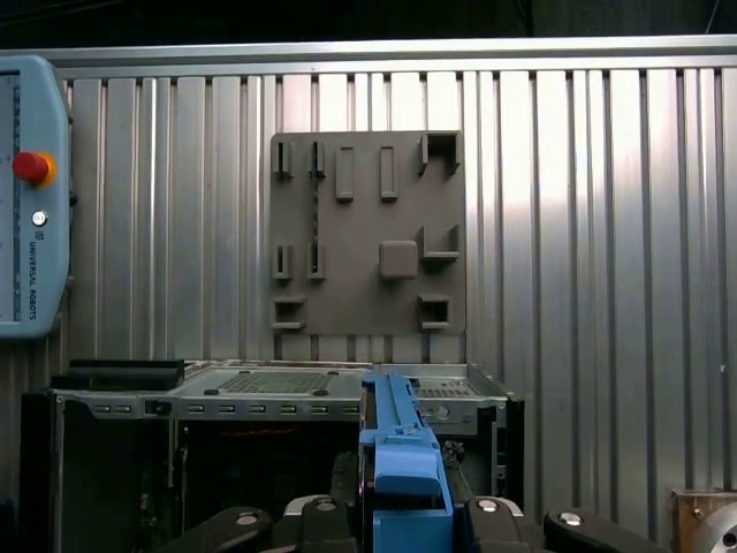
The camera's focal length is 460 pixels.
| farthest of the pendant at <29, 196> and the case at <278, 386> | pendant |
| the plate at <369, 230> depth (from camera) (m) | 0.482 |
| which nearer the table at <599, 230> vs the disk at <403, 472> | disk |
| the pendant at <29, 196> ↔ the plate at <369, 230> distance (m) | 0.350 |
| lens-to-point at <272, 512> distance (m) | 0.470 |
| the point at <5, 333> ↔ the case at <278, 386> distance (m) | 0.319 |
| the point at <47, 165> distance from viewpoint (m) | 0.454 |
